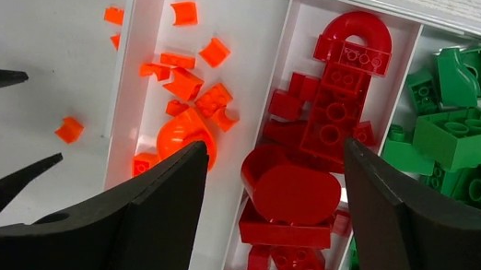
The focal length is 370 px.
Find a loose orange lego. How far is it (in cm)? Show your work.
Position in the image: (69, 128)
Edges: (63, 141), (76, 119)
Size in pixels = √((76 - 63)² + (141 - 119)²) = 26 px
Actual size ≈ 2.2 cm
Depth = focal length × actual size / size in pixels = 370 × 2.2 / 26 = 31.3 cm
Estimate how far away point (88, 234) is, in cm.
6.2
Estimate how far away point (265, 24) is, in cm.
26.1
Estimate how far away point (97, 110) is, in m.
0.30
